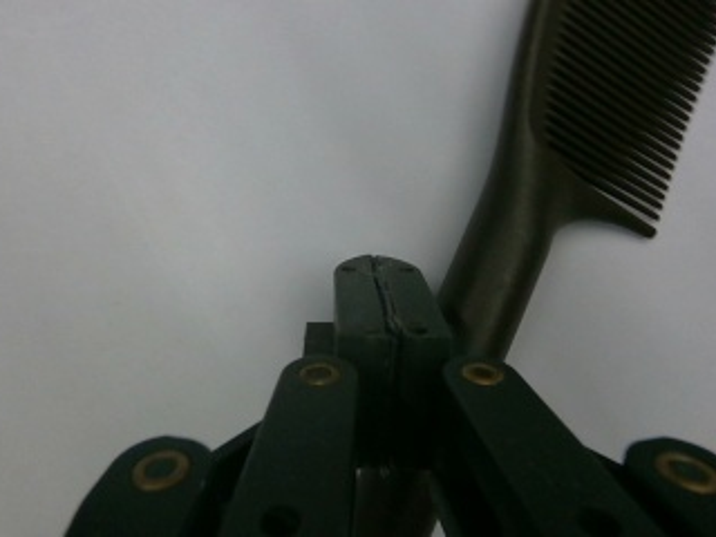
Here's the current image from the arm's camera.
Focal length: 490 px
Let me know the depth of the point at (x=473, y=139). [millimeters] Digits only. 122
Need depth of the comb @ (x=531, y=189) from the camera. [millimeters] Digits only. 116
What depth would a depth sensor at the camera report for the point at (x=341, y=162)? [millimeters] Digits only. 120
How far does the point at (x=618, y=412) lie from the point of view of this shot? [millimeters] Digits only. 116
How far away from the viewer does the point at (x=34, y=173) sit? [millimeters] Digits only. 116
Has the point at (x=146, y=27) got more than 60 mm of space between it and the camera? yes
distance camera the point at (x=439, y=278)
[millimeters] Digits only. 117
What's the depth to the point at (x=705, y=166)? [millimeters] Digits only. 124
